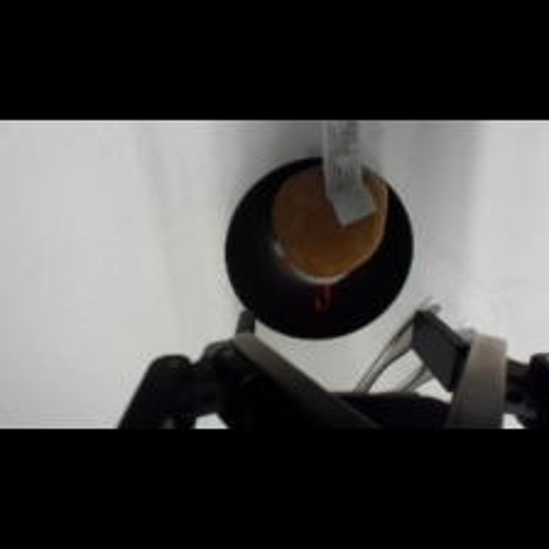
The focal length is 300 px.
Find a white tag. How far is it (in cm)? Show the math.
Position in the image: (344, 185)
Edges: (325, 175), (361, 168)
Span in pixels = sqrt((361 - 325)**2 + (175 - 168)**2) = 37 px
True span ~ 2.6 cm
Distance = focal length * true span / span in pixels = 300 * 2.6 / 37 = 21.1 cm
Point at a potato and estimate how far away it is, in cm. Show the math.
Position in the image: (322, 226)
Edges: (272, 218), (384, 228)
Span in pixels = sqrt((384 - 272)**2 + (228 - 218)**2) = 112 px
True span ~ 9.5 cm
Distance = focal length * true span / span in pixels = 300 * 9.5 / 112 = 25.4 cm
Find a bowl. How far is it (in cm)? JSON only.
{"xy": [251, 263], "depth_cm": 31.2}
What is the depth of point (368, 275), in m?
0.31
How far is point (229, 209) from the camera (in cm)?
32.3
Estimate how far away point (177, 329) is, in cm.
36.4
